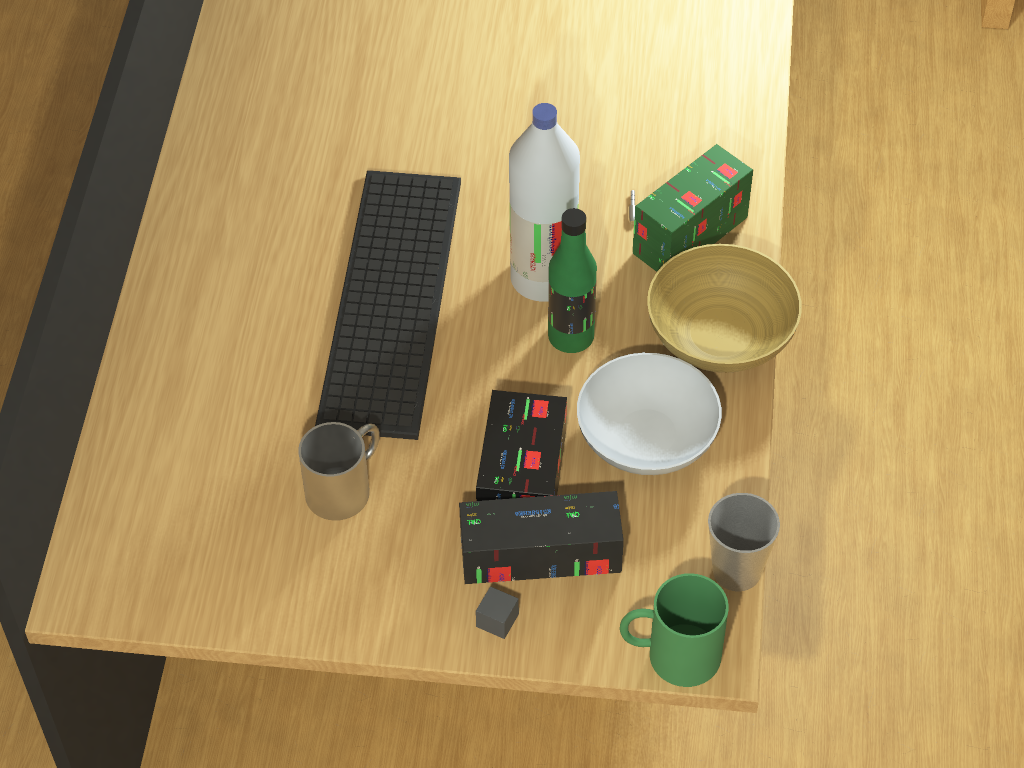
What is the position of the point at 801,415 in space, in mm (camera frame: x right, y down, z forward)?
(479, 52, 3564)

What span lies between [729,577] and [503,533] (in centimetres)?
27.1

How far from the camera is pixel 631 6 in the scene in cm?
316.0

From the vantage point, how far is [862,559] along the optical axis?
3.396 metres

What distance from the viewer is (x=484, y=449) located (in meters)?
2.604

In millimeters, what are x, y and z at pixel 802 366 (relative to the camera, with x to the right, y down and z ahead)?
(489, -29, 3625)

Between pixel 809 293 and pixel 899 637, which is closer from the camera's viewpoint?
pixel 899 637

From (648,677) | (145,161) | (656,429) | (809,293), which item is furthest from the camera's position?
(809,293)

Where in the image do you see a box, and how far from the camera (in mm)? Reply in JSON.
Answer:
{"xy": [541, 537], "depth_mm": 2525}

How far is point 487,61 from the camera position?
3.094 metres

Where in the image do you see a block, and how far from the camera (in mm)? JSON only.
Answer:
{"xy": [497, 612], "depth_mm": 2505}

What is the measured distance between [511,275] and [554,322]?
0.416ft

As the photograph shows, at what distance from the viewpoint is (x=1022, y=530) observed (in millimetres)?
3426

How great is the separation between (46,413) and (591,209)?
805 mm

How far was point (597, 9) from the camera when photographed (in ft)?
10.356

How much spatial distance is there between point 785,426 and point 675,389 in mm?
868

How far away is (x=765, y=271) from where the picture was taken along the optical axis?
110.23 inches

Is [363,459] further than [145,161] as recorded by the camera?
No

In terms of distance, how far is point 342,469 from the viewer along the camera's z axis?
2.668 meters
